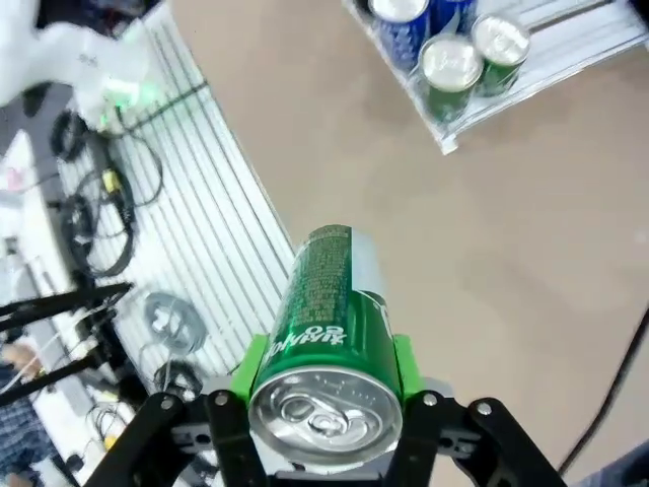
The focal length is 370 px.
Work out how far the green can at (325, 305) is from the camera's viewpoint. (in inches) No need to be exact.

5

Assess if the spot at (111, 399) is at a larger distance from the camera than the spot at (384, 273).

Yes.

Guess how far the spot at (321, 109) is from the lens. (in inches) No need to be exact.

17

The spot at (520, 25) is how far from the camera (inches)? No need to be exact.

9

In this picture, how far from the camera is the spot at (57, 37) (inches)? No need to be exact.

17

